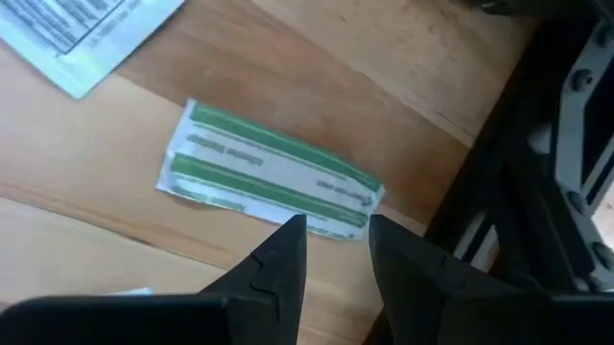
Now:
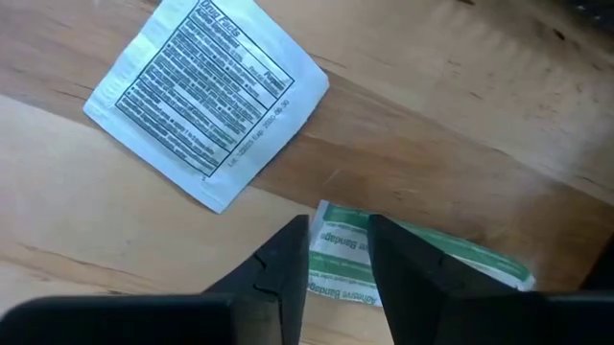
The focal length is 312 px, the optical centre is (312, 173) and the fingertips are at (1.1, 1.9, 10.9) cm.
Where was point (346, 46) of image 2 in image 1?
out of view
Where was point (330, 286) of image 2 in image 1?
[197, 190]
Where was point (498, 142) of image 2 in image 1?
[364, 67]
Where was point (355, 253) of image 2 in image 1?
[224, 158]
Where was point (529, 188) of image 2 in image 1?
[391, 114]
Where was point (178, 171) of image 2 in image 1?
[25, 40]
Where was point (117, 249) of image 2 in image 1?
out of view
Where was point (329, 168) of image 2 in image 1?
[200, 67]
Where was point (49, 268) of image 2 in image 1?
out of view
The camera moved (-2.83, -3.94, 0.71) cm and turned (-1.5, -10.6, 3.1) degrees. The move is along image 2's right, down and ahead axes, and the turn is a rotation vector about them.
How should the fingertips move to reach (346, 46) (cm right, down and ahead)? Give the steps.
In image 1: out of view, so can't triangulate
Depth by eye ≈ 10.5 cm
Right of the camera = (x - centre x) · depth / focal length = (346 - 312) · 10.5 / 312 = 1.1 cm
Down from the camera = (y - centre y) · depth / focal length = (46 - 173) · 10.5 / 312 = -4.3 cm
From the fingertips = (right, down, depth) - fingertips = (1.1, -4.3, 10.5) - (1.1, 1.9, 10.9) = (0.0, -6.2, -0.4) cm
Would closing now pinch that exact spot? no
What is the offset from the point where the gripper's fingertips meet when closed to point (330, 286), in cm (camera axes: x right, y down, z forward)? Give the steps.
In image 1: (197, 190)
Lens distortion: small
Without the rotation = (197, 190) rotated by (1.5, 10.6, -3.1) degrees = (260, 186)
Parallax in y = 186 - 286 = -100 px
Pixels from centre = 186 - 173 = 13 px
Depth = (focal length · move down - pixels from centre · move ahead) / parallax = (312 · (-3.94) - 13 · 0.71) / (-100) = (-1229.28 - 9.23) / (-100) = -1238.51 / (-100) = 12.4 cm
Right of the camera = (x - centre x) · depth / focal length = (330 - 312) · 12.4 / 312 = 0.7 cm
Down from the camera = (y - centre y) · depth / focal length = (286 - 173) · 12.4 / 312 = 4.5 cm
From the fingertips = (right, down, depth) - fingertips = (0.7, 4.5, 12.4) - (1.1, 1.9, 10.9) = (-0.4, 2.6, 1.5) cm
Would closing now pinch that exact spot? no
